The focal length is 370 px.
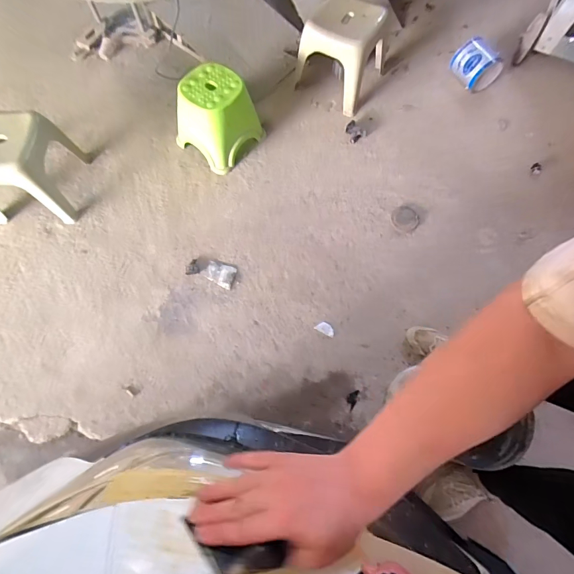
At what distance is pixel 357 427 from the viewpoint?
3.995ft

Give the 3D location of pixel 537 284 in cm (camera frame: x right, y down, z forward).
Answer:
(21.9, -0.2, 33.0)

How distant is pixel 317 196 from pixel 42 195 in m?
1.049

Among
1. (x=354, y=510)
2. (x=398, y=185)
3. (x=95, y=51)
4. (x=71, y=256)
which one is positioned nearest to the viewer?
(x=354, y=510)

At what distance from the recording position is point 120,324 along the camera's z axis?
132.6 cm

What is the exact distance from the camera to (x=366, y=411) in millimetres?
1252

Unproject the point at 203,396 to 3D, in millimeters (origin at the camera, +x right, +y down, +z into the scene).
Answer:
(-288, 372, 1267)

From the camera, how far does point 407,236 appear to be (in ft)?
4.791

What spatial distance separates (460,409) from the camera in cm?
34.9

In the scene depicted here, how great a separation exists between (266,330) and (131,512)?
0.973 meters

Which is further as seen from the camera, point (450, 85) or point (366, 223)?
point (450, 85)

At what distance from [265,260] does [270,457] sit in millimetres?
1073

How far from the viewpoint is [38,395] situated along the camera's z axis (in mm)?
1245

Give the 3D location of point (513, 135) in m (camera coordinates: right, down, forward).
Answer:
(1.009, -0.677, 1.656)

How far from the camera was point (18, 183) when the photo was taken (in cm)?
124.8

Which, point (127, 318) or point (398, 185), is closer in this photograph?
point (127, 318)

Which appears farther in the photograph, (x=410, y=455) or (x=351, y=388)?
(x=351, y=388)

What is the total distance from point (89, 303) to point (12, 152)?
0.579 meters

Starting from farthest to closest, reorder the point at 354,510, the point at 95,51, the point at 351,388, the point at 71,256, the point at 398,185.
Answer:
the point at 95,51 > the point at 398,185 > the point at 71,256 > the point at 351,388 > the point at 354,510

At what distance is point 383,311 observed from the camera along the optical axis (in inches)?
53.32

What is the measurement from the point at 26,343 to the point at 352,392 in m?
1.164

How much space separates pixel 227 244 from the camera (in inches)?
56.66

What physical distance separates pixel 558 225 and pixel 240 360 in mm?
1352
